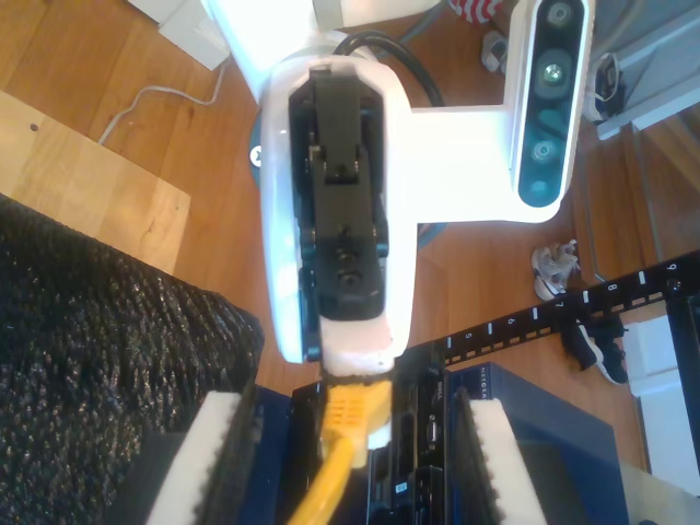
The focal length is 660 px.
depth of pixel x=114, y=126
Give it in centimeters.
164
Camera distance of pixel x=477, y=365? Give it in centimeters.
57
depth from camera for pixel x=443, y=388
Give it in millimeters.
573
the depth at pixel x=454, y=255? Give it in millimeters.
2482
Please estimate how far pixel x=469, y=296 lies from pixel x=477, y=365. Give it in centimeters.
193
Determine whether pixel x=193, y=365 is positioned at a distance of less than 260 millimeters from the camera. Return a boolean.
false
